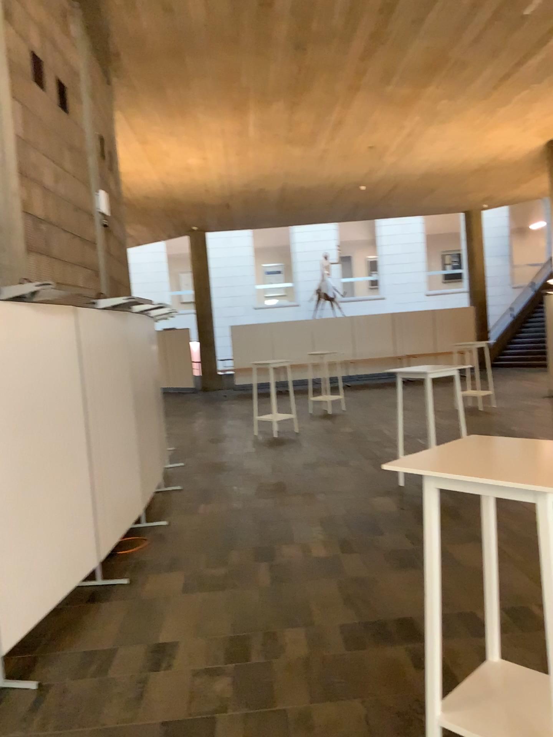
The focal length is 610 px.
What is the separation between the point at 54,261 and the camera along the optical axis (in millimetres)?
4559

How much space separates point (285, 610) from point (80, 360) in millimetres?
2142

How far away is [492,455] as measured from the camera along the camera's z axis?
6.84 feet

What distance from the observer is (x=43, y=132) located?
4.47m

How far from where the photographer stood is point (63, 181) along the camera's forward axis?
490cm

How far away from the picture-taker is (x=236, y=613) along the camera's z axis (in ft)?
11.8

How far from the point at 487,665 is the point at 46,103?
454cm

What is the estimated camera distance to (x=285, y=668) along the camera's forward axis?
2.98 metres

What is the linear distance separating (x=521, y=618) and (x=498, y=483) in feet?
6.03

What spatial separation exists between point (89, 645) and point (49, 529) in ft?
2.23

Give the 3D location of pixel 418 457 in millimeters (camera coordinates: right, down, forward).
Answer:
(475, 325, 2041)

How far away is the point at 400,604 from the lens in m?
3.51

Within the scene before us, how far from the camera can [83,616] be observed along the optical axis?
12.1ft

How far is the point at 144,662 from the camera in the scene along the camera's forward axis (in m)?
3.13

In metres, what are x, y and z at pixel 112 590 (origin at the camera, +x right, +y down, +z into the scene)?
(-1.08, 1.52, 4.04)

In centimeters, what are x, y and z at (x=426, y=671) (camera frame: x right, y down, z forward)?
(50, 103, 203)

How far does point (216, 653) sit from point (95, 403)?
79.9 inches
